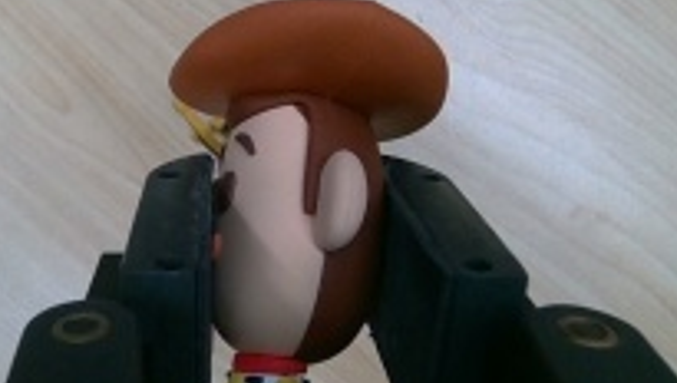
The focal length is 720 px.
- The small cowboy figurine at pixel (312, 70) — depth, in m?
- The small cowboy figurine at pixel (312, 70) sits 0.089 m from the camera.
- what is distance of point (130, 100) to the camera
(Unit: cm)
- Looking through the camera, point (130, 100) is about 28.0 cm away.
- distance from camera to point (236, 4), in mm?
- Point (236, 4) is at a depth of 288 mm.
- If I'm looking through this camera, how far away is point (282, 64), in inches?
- Seen from the camera, point (282, 64) lies at a depth of 3.5 in.
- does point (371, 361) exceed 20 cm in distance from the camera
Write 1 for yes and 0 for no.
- 1
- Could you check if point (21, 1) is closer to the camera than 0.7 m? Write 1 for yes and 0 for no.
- 1
